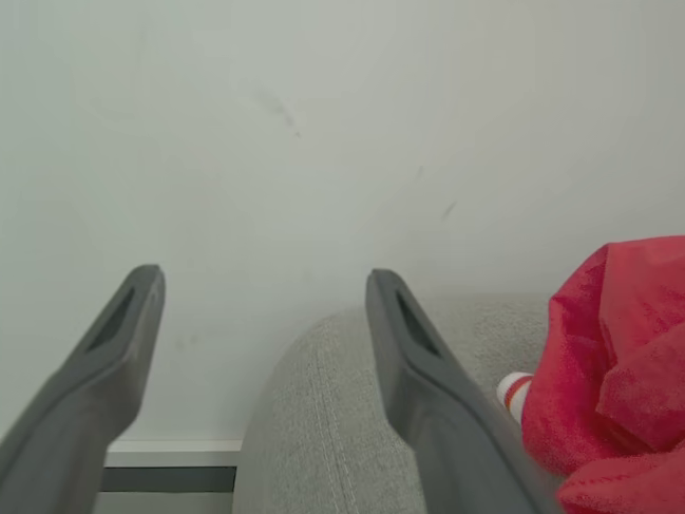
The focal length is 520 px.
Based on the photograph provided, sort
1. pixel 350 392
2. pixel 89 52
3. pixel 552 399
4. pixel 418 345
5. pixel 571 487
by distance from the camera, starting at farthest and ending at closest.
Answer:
pixel 89 52 → pixel 350 392 → pixel 552 399 → pixel 571 487 → pixel 418 345

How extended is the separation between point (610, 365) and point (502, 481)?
14.6 cm

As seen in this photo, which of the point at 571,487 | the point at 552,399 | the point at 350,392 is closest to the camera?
the point at 571,487

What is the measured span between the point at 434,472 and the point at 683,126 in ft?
1.666

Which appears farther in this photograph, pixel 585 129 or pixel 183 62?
pixel 585 129

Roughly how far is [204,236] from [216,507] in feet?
1.033

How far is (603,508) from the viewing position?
0.151 m

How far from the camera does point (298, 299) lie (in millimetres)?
486

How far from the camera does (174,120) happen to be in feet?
1.278

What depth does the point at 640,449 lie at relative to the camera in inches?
6.83

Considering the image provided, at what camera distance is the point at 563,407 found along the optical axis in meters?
0.194

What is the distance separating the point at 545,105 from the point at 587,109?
3.8 centimetres

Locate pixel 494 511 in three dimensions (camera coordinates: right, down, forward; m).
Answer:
(0.018, 0.031, 0.064)

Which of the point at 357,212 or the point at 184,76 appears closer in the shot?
the point at 184,76

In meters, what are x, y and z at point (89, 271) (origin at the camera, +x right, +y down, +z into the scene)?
(-0.228, 0.013, 0.430)

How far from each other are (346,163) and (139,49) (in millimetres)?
186

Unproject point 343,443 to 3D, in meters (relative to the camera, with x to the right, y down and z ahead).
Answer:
(-0.001, 0.086, 0.239)

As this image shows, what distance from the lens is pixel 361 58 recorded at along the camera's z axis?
39.9cm

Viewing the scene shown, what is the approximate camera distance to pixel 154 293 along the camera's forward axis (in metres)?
0.095

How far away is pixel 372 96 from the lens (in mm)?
414

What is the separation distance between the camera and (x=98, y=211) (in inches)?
16.04

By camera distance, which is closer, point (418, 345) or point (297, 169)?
point (418, 345)

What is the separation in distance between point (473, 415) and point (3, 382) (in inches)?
20.93
